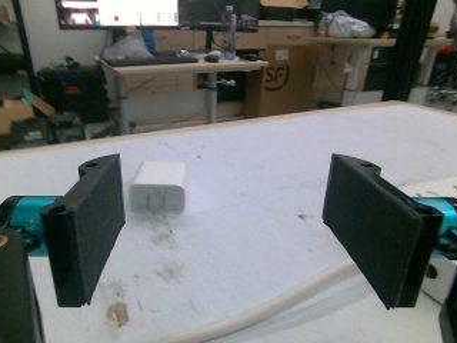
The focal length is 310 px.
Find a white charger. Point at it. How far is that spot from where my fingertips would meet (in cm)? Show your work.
Where the fingertips would meet: pixel (223, 192), depth ~ 11.4 cm
White charger: pixel (157, 185), depth ~ 26.0 cm
Forward = object depth - fingertip depth = 26.0 - 11.4 = 14.6 cm
Right of the fingertips ~ -4.3 cm
Down from the fingertips ~ 0.4 cm
Distance = sqrt(forward**2 + right**2 + down**2) = sqrt(14.6**2 + (-4.3)**2 + 0.4**2) = 15.2 cm
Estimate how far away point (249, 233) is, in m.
0.244
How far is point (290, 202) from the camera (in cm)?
28.7
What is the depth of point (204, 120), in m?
2.140
